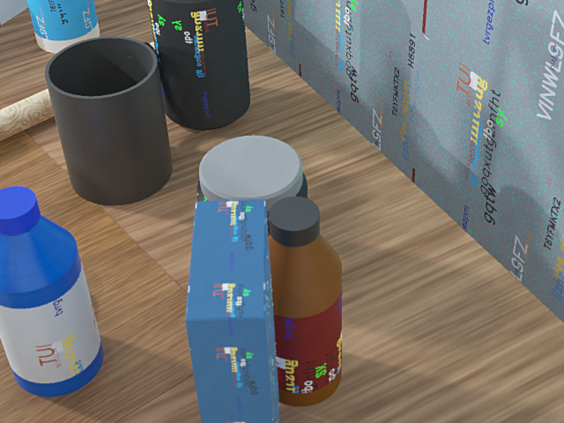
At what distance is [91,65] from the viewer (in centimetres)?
80.3

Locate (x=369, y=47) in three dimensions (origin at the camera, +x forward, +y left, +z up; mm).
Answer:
(991, -90, 169)

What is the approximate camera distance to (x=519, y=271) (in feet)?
2.939

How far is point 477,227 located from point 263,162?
32.5 centimetres

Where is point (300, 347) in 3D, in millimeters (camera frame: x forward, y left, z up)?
(600, -11, -85)

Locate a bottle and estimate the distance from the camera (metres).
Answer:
(305, 303), 0.574 metres

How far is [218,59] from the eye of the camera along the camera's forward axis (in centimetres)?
82.0

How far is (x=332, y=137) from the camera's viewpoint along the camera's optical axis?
85.8cm

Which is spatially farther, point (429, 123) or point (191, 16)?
point (429, 123)

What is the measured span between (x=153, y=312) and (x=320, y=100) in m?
0.292

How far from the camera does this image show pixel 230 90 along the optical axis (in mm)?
847

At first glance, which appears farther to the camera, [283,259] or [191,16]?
[191,16]

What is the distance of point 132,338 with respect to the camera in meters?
0.689

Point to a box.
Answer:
(232,314)

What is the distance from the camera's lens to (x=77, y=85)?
805 millimetres

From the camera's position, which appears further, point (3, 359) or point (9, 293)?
point (3, 359)

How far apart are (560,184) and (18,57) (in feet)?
1.786

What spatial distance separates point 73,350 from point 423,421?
234mm

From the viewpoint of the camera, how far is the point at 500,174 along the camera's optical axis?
864 mm
